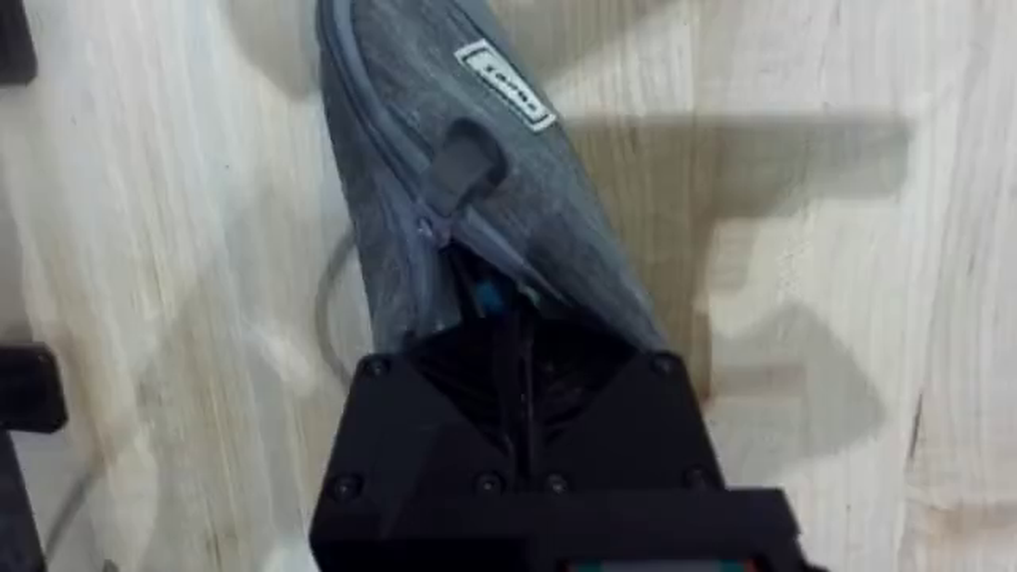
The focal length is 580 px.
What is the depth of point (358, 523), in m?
0.122
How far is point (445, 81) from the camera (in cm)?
18.1
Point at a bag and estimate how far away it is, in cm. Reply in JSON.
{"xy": [464, 175], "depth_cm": 16.8}
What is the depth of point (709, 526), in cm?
10.3
